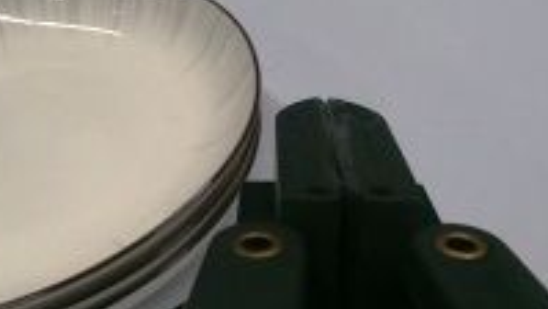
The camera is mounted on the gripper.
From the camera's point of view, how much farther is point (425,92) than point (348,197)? approx. 0.195 m
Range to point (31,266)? approx. 0.199 m
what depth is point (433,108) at approx. 0.265 m
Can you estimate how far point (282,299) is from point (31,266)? approx. 0.160 m
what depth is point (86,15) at approx. 0.273 m
